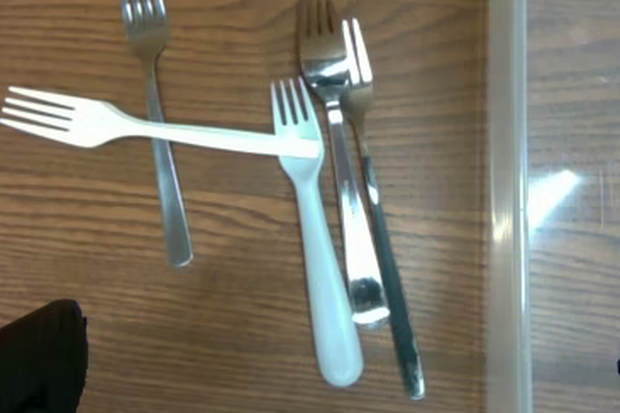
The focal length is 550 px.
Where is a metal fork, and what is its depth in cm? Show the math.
Location: (324, 56)
Endpoints: (312, 0), (377, 325)
Span in pixels = √((377 − 312)² + (325 − 0)²) = 331 px
True span ≈ 18.6 cm
Depth = focal length × true span ÷ span in pixels = 550 × 18.6 ÷ 331 = 30.9 cm
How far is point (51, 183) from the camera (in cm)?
30.1
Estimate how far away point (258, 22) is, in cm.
32.4
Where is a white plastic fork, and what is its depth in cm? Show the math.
Location: (82, 122)
Endpoints: (2, 108), (275, 155)
Span in pixels = √((275 − 2)² + (155 − 108)²) = 277 px
True span ≈ 15.9 cm
Depth = focal length × true span ÷ span in pixels = 550 × 15.9 ÷ 277 = 31.6 cm
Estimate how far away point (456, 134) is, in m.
0.31
